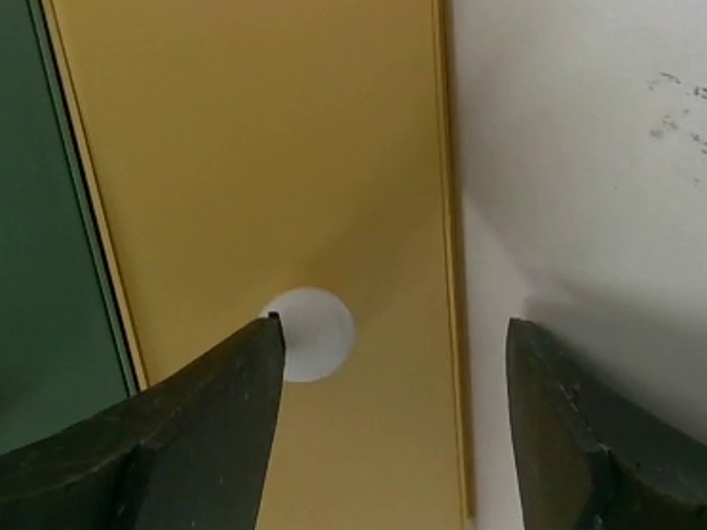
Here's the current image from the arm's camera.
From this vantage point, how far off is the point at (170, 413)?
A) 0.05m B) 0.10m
B)

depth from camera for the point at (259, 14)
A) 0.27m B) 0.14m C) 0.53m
B)

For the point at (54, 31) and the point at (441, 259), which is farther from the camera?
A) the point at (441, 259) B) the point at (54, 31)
A)

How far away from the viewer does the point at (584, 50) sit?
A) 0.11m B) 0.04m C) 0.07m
A)

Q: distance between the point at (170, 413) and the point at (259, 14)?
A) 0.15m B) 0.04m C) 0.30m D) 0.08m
D)

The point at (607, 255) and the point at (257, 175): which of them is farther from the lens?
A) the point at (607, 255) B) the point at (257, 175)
B)

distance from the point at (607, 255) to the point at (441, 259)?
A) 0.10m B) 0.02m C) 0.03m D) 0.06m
D)

